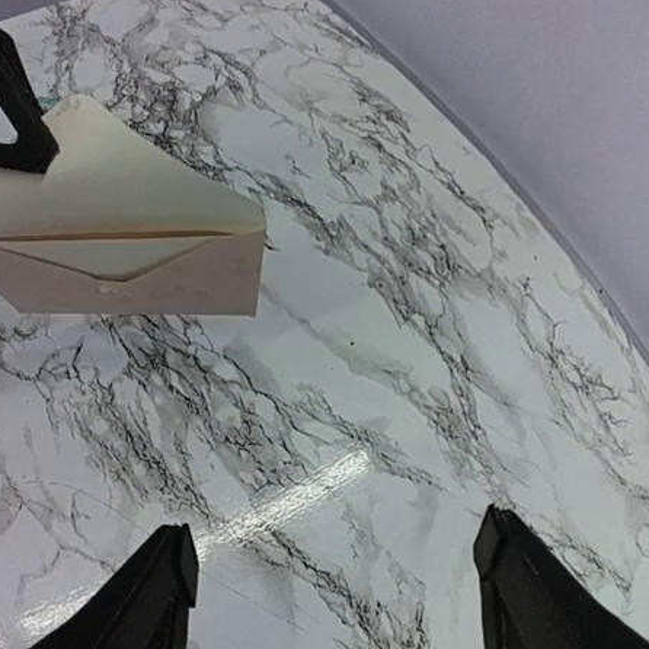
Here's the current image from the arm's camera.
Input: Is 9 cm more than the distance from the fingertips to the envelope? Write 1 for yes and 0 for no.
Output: 0
